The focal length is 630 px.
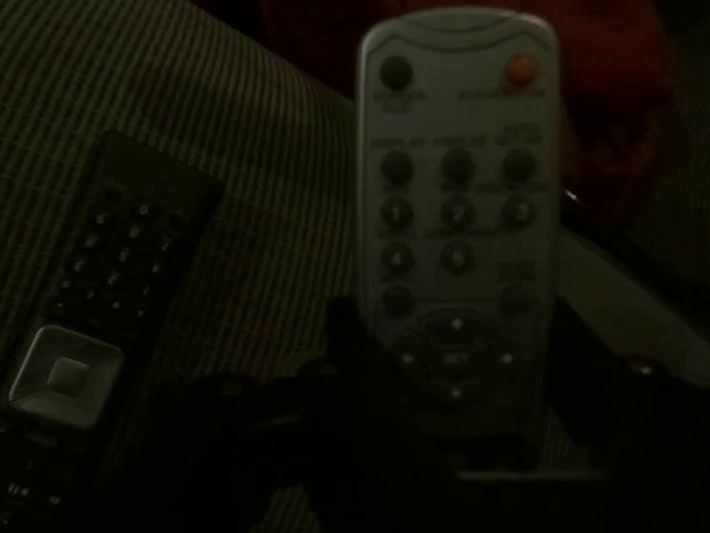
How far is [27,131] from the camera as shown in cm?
26.0

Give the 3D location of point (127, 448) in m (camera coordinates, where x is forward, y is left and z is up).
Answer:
(0.266, 0.097, -0.078)

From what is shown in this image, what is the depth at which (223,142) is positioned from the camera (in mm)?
300

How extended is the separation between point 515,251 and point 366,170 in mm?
41

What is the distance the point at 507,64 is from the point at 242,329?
180 mm

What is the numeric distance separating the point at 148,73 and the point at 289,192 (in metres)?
0.088

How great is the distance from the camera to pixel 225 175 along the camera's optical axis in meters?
0.296

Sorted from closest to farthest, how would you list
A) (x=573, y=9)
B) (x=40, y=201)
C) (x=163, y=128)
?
(x=40, y=201)
(x=163, y=128)
(x=573, y=9)

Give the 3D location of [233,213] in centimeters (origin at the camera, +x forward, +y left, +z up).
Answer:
(29.2, 5.7, 2.5)

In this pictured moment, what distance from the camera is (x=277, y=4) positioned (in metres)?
0.406

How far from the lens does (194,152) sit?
0.955ft

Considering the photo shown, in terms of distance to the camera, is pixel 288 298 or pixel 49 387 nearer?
pixel 49 387

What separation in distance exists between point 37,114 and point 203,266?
0.095m

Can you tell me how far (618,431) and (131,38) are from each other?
0.285 m

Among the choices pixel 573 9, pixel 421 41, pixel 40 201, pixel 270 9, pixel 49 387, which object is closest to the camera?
pixel 421 41

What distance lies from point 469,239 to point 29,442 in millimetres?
184

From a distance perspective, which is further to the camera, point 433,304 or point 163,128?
point 163,128

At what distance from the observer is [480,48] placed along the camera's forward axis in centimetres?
14.6

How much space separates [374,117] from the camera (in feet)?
0.486

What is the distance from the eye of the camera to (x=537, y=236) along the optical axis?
0.151 meters

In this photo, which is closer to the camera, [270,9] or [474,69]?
[474,69]

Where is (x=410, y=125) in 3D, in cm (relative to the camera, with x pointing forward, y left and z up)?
(14.8, -1.3, 3.3)

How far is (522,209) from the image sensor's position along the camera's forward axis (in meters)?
0.149
